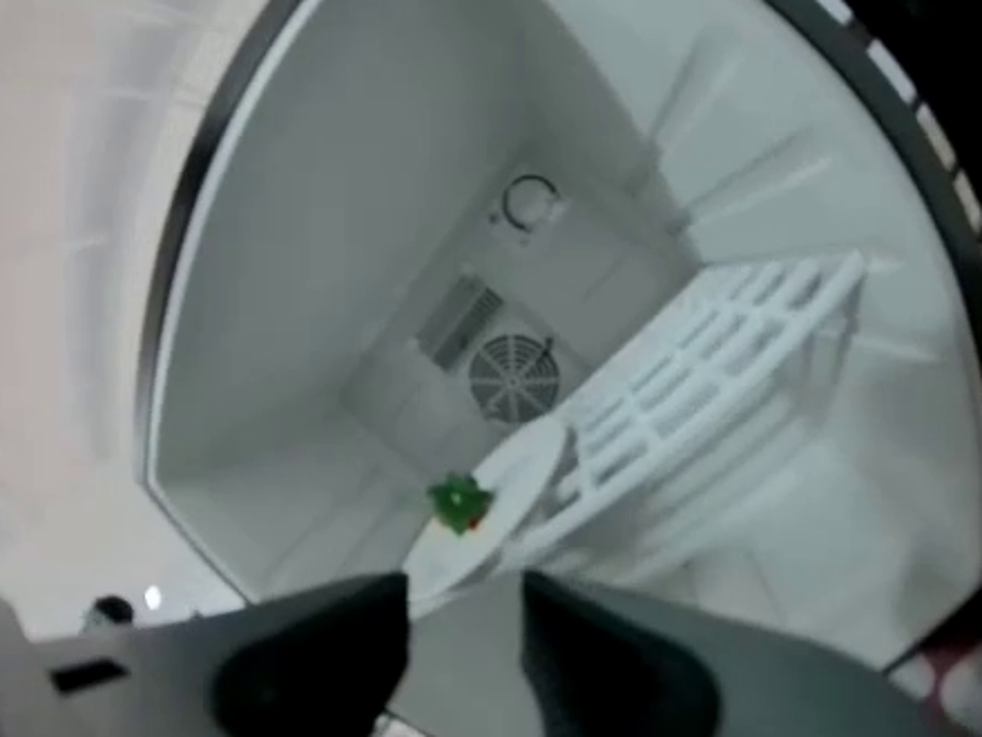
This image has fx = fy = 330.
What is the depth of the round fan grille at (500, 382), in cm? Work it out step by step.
Real size ≈ 7.9 cm
Endpoints: (471, 392), (556, 364)
Apparent size = √((556 − 471)² + (392 − 364)²) = 89 px
Distance = focal length × real size / apparent size = 330 × 7.9 / 89 = 29.3 cm
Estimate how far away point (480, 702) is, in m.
0.238
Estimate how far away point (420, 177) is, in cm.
18.4
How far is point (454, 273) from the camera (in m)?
0.281
